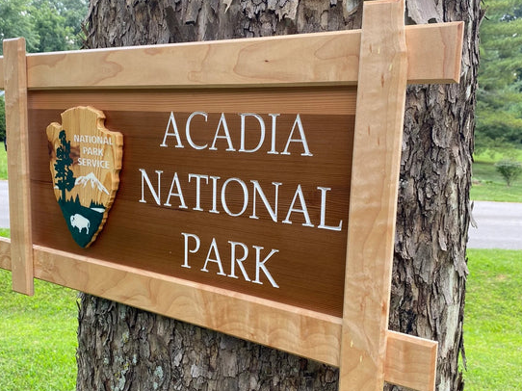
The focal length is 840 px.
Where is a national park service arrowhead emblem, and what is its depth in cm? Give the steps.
Pixel: (84, 169)
Endpoints: (82, 107), (87, 246)
Size in the image = √((87 - 82)² + (246 - 107)²) = 139 px
Real size ≈ 17.6 cm
Depth = focal length · real size / size in the image = 840 · 17.6 / 139 = 106.4 cm
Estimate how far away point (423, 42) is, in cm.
78.5
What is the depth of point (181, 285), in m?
0.969
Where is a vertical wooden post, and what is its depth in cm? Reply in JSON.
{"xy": [374, 201], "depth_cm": 81.0}
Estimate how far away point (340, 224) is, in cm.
84.2
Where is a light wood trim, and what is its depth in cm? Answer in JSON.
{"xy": [241, 61], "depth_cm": 88.6}
